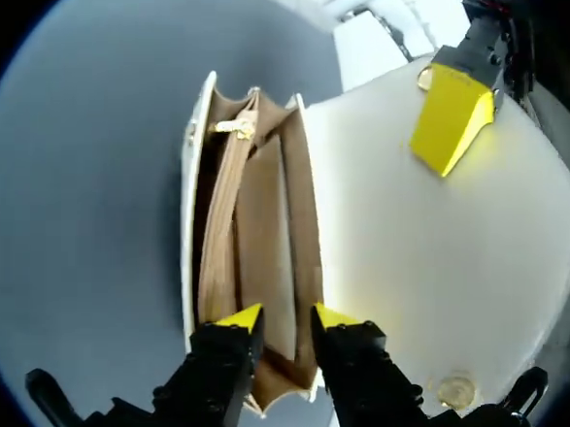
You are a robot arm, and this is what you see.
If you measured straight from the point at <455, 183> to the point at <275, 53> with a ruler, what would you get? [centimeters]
35.3 cm
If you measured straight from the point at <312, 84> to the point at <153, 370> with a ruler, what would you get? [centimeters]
48.5 cm
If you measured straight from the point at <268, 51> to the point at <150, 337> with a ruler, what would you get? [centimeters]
42.6 cm
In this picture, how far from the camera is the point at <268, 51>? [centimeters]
27.0 cm
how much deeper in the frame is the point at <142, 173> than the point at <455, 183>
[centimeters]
9.7 cm
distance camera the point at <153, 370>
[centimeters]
13.5 cm
